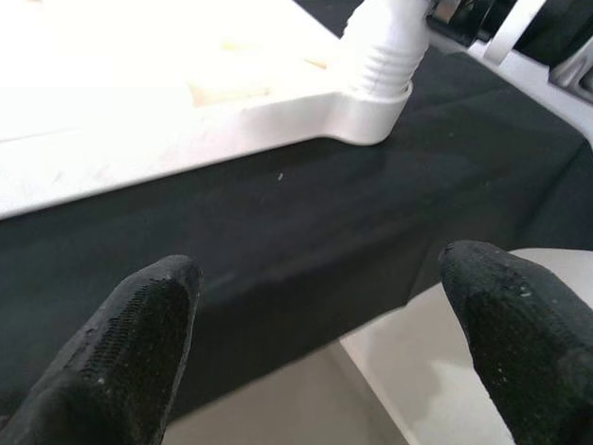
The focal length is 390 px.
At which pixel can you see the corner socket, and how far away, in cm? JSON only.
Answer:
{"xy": [375, 91], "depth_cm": 26.6}

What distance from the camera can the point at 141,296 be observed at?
76 millimetres

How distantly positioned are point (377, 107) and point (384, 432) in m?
0.78

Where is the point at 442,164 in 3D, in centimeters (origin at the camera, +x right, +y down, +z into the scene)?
(11.7, -4.7, 30.7)

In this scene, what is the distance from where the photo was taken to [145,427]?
0.07 metres

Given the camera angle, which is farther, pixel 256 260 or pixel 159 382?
pixel 256 260

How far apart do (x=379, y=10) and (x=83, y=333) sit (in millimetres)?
237

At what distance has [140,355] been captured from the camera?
67 millimetres

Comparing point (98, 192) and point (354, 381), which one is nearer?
point (98, 192)

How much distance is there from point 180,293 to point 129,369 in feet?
0.08

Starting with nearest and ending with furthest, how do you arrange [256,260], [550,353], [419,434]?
[550,353] → [256,260] → [419,434]

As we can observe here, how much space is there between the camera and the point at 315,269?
0.759 ft

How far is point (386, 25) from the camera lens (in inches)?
9.12

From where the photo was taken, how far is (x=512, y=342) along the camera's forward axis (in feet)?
0.23

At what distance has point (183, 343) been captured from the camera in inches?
3.30

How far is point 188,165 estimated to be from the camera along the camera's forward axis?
239 millimetres

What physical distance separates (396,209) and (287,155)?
8.6 cm

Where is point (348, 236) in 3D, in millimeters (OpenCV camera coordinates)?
(33, 9, 243)
